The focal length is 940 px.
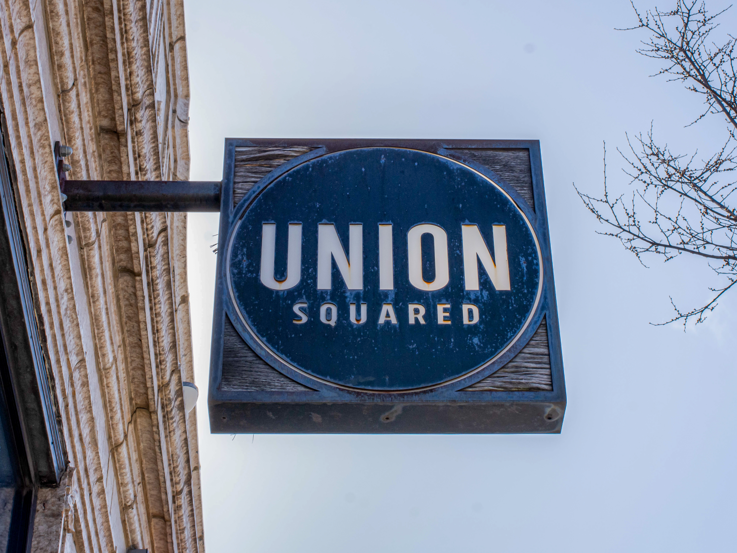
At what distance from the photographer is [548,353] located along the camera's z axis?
3425 millimetres

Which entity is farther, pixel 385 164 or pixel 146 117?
pixel 146 117

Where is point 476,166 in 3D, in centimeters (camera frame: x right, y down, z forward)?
(45, -45, 387)

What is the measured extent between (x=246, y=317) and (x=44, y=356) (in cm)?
97

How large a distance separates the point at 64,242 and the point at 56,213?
0.19 m

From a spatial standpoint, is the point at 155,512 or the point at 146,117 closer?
the point at 146,117

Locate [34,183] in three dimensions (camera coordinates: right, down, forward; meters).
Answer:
(-1.31, -0.36, 3.64)

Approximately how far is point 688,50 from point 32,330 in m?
3.55

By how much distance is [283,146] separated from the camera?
3.90 m

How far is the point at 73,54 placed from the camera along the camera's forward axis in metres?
4.15

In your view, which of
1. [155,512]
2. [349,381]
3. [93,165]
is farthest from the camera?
[155,512]

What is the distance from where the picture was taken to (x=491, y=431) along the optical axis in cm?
343

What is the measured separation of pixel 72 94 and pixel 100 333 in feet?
4.01

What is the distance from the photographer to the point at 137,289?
202 inches

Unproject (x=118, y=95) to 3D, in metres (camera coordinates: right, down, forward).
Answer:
(-1.23, -0.89, 4.58)

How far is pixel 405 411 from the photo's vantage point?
3.32 m

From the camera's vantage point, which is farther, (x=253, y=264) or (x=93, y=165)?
(x=93, y=165)

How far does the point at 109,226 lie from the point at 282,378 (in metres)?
1.95

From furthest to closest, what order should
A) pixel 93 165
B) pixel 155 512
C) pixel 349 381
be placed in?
pixel 155 512, pixel 93 165, pixel 349 381

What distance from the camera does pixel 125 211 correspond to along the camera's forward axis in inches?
143

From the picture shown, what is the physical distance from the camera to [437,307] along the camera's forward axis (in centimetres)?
344

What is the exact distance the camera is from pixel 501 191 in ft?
12.4

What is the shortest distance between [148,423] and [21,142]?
243 centimetres
